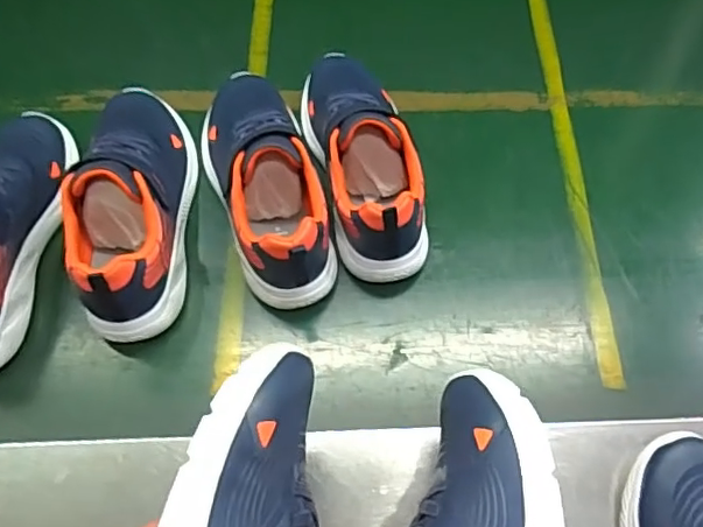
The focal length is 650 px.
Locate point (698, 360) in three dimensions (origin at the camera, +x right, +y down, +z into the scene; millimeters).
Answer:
(320, 90, 585)

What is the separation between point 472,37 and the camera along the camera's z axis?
78.0 centimetres

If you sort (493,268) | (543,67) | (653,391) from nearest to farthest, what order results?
(653,391)
(493,268)
(543,67)

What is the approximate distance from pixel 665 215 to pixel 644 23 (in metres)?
0.259

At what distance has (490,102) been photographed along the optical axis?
717 mm

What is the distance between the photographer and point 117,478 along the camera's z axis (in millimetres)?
531

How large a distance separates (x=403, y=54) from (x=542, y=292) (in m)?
0.341

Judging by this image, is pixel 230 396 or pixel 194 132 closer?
pixel 230 396

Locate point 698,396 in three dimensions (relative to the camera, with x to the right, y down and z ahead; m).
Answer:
(0.310, 0.119, 0.565)

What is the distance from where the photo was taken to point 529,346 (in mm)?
598

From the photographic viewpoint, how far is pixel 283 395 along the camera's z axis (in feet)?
1.370

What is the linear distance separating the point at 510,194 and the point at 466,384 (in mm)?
272

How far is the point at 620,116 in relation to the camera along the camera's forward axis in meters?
0.713

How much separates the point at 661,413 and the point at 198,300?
1.427ft

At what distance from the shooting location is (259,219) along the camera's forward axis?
621 mm

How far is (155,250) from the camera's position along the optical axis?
0.565 metres

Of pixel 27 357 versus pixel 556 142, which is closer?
pixel 27 357

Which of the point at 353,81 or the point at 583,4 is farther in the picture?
the point at 583,4

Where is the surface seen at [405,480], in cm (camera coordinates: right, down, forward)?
(4.3, 17.3, 52.0)

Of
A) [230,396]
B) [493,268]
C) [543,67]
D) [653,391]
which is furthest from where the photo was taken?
[543,67]

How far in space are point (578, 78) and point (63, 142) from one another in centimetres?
55.9

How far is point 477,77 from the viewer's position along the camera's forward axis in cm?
76.0

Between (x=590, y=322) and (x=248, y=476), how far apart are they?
36.9 cm
